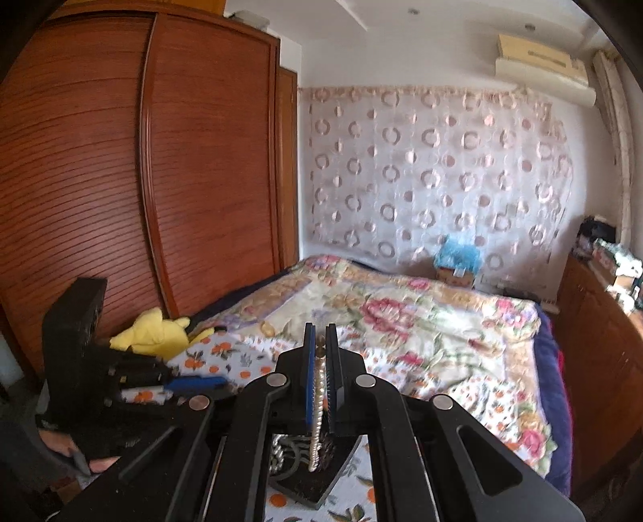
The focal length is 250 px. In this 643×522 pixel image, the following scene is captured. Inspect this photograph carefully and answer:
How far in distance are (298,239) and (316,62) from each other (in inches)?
72.46

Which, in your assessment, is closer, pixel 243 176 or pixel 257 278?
pixel 243 176

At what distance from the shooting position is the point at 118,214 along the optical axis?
25.70 inches

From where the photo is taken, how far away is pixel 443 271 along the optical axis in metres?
1.660

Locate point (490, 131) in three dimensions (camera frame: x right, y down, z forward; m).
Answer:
(1.245, -1.020, 1.280)

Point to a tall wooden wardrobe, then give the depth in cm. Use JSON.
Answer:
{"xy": [141, 181], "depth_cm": 67.0}

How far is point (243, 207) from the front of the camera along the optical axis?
1.149m

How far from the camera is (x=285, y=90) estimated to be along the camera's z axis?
1758 millimetres

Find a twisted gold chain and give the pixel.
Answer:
(317, 402)

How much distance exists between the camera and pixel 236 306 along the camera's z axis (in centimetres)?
101.0

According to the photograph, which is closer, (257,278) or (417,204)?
(257,278)

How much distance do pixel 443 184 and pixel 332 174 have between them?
0.962 meters

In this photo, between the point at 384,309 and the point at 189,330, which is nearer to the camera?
the point at 189,330

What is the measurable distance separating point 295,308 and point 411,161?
1445 millimetres

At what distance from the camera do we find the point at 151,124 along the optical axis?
623mm

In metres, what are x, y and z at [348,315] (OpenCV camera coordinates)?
(0.127, 0.199, 1.093)

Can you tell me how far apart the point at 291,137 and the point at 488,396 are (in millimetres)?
2308

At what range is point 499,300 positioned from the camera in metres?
1.077

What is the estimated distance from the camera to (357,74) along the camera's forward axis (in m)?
1.616
